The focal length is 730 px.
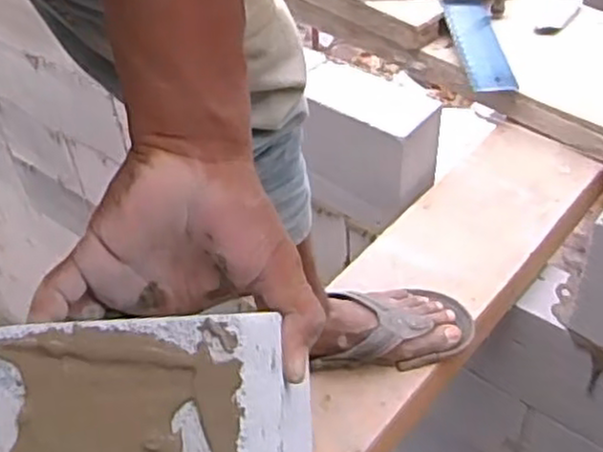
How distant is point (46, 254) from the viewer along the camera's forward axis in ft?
7.80

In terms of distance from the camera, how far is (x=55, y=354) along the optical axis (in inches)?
10.10

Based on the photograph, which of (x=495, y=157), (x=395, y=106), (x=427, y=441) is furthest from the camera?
(x=427, y=441)

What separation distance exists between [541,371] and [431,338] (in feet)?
0.96

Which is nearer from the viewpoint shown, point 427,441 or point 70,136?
point 427,441

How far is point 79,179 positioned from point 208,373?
1.59m

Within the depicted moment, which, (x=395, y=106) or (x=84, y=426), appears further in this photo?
(x=395, y=106)

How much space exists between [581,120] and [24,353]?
97.9 cm

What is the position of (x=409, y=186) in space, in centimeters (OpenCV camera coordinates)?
(15.5, -5.6, 103.8)

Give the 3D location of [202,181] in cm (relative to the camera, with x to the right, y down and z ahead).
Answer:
(-4.5, -2.0, 33.3)

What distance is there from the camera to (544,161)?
107.4 centimetres

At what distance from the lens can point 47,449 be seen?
25.3 centimetres

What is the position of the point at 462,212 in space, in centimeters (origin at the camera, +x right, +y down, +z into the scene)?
(22.7, -1.9, 102.4)

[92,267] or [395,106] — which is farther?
[395,106]

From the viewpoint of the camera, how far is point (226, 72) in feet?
1.11

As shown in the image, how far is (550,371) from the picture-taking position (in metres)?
1.01

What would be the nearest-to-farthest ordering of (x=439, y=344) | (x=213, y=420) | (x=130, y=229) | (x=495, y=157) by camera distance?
(x=213, y=420) < (x=130, y=229) < (x=439, y=344) < (x=495, y=157)

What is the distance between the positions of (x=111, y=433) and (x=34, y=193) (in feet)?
6.16

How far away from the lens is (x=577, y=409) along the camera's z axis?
1.02 m

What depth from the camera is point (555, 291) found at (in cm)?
99.3

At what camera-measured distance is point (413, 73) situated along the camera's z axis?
3.999ft

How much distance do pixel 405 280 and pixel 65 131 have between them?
1.03 m

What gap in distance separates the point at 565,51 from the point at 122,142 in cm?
87.5
